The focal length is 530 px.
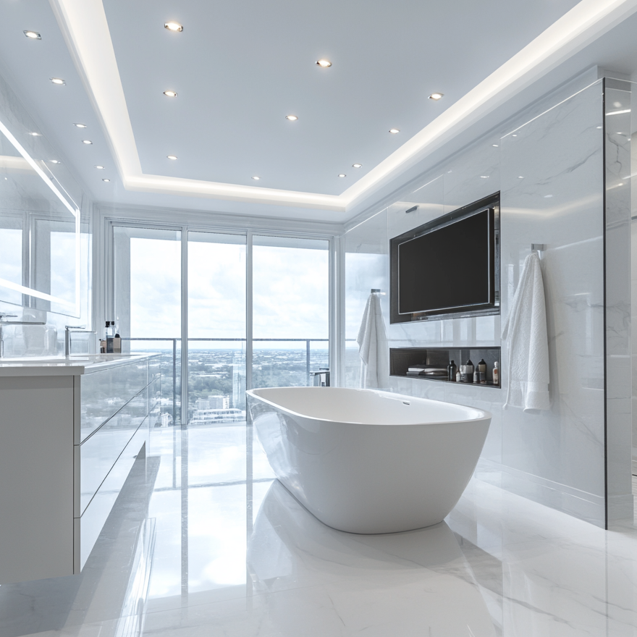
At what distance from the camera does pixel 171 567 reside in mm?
2067

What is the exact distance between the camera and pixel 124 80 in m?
3.16

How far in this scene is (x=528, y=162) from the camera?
3.11 metres

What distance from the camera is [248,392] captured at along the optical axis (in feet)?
12.1

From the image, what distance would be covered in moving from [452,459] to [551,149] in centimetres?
183

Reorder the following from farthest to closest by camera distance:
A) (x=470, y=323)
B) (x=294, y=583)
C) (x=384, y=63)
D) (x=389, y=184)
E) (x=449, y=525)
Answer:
(x=389, y=184) → (x=470, y=323) → (x=384, y=63) → (x=449, y=525) → (x=294, y=583)

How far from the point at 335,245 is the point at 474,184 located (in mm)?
2751

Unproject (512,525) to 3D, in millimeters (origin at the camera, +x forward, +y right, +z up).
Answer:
(2530, 949, -1011)

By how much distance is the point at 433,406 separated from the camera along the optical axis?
9.91ft

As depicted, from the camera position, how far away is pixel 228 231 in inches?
229

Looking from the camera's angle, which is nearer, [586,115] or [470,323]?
[586,115]

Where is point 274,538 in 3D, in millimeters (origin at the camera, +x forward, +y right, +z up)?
(2358, -198, -998)

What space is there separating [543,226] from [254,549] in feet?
7.47

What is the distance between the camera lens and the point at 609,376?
8.37ft

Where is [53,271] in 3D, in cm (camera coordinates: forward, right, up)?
(357, -179, 32)

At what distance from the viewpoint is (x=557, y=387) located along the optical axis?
9.24 feet

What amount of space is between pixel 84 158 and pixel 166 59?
4.85ft

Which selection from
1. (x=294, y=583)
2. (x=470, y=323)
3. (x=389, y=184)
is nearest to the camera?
(x=294, y=583)

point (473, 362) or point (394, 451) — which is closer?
point (394, 451)

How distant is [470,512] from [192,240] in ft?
13.6

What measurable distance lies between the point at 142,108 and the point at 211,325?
8.73ft

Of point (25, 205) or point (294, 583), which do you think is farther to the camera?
point (25, 205)

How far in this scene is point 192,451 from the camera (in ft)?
14.0
